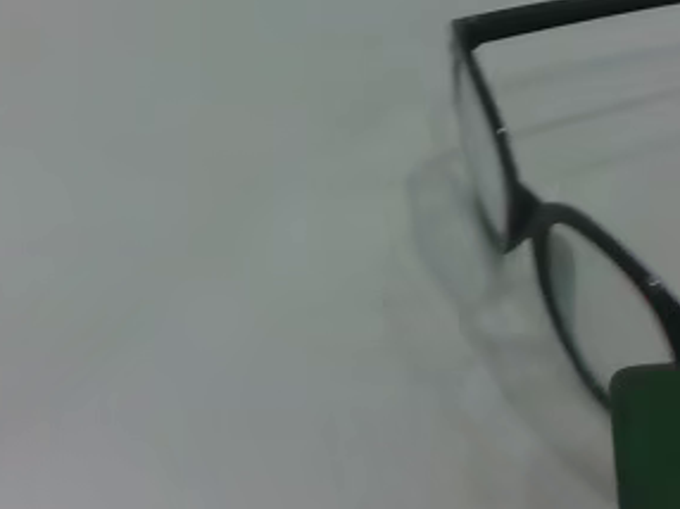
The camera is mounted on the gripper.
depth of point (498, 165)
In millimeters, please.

About 392 mm from the camera.

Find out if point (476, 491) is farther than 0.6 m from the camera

No

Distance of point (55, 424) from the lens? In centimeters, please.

That's 38.0 cm.

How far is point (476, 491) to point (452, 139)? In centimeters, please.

About 13.6 cm.

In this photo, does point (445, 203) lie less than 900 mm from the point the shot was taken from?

Yes

